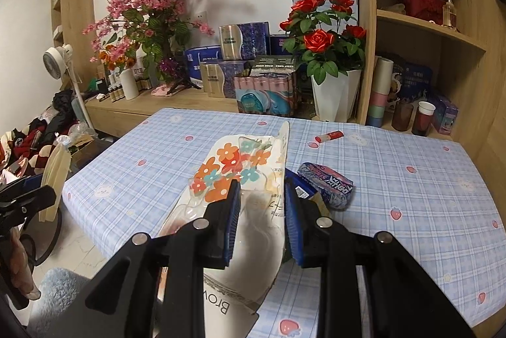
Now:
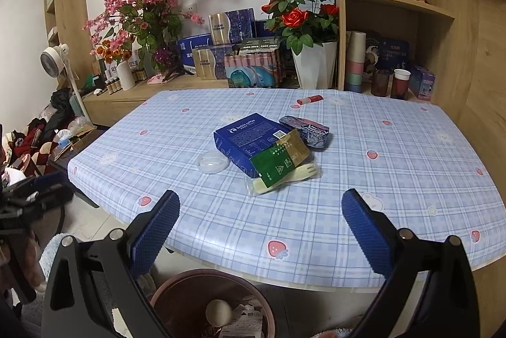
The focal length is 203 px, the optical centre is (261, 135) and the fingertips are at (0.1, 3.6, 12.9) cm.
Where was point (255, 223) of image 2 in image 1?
[267, 300]
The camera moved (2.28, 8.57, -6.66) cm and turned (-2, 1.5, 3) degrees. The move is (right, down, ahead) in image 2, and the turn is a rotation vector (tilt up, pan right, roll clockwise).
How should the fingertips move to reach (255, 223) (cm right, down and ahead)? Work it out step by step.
In image 1: (267, 300)
Lens distortion: too large to triangulate
Estimated depth ≈ 28.7 cm
Right of the camera ≈ -0.9 cm
Down from the camera ≈ 13.3 cm
From the fingertips = (right, down, depth) - fingertips = (-0.9, 13.3, 28.7) - (0.1, 3.6, 12.9) = (-1.0, 9.7, 15.8) cm
Would the fingertips close on that exact spot? no
